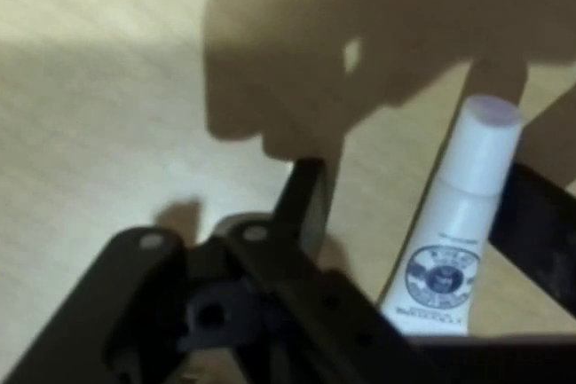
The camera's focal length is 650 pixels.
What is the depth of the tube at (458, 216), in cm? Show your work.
Actual size ≈ 1.7 cm
Endpoints: (419, 206), (492, 226)
Apparent size = √((492 − 419)² + (226 − 206)²) = 76 px
Distance from the camera = focal length × actual size / apparent size = 650 × 1.7 / 76 = 14.5 cm
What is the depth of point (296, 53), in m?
0.15
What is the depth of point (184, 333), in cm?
10.1
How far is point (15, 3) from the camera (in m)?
0.15
